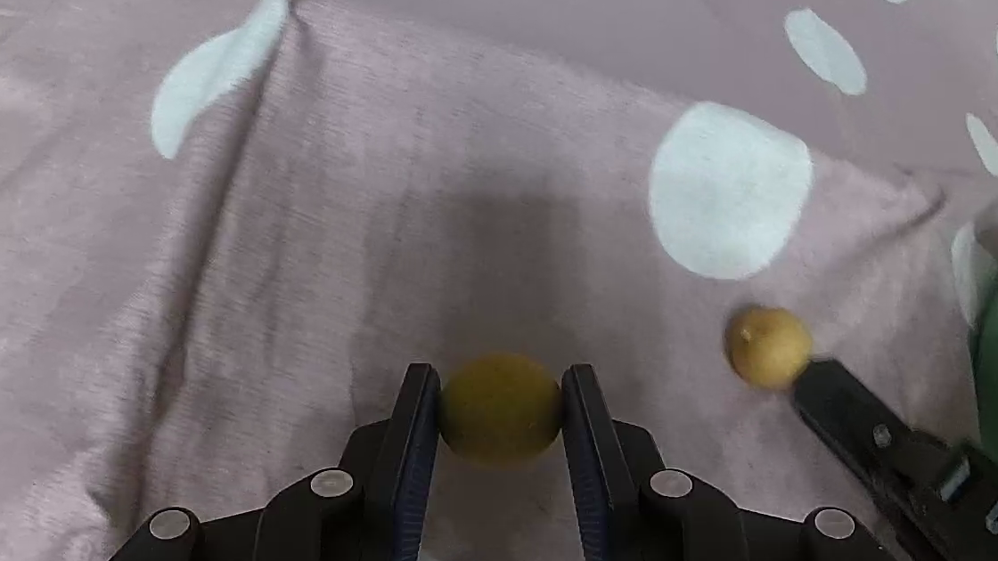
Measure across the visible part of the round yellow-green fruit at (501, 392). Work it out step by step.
Actual size ≈ 2.4 cm
Edges: (501, 353), (501, 464)
Apparent size = 464 - 353 = 111 px
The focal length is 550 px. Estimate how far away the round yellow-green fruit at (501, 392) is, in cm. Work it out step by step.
Depth = focal length × actual size / apparent size = 550 × 2.4 / 111 = 11.9 cm
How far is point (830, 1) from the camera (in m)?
0.309
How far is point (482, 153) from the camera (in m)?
0.167
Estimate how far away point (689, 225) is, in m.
0.181
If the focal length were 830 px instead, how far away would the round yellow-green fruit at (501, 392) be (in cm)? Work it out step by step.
Depth = focal length × actual size / apparent size = 830 × 2.4 / 111 = 17.9 cm
